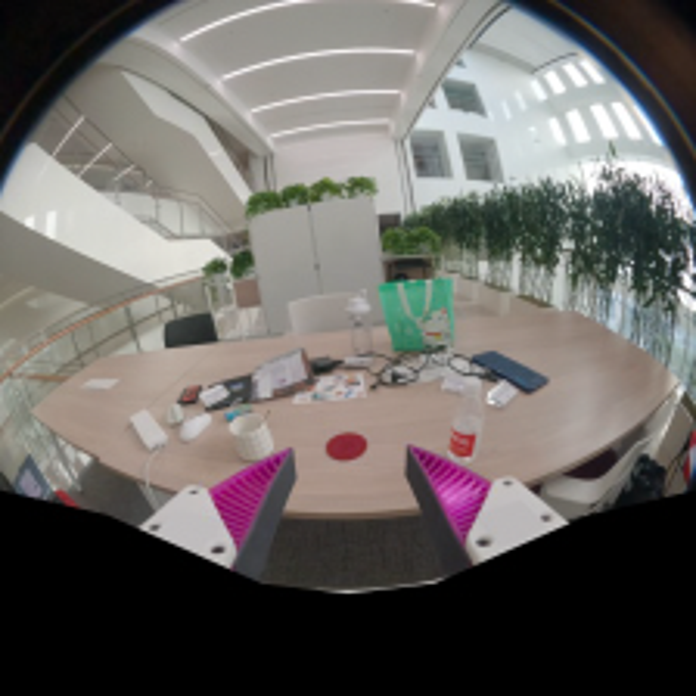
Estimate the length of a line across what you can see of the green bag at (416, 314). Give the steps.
Physical size ≈ 23.0 cm
Endpoints: (388, 317), (453, 311)
Size in pixels = √((453 - 388)² + (317 - 311)²) = 65 px
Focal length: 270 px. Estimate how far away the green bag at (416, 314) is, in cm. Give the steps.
Depth = focal length · physical size / size in pixels = 270 · 23.0 / 65 = 95.5 cm
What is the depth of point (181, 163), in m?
3.298
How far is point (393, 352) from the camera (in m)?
0.987
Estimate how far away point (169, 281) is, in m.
3.433
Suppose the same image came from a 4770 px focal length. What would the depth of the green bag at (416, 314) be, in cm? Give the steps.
Depth = focal length · physical size / size in pixels = 4770 · 23.0 / 65 = 1687.8 cm
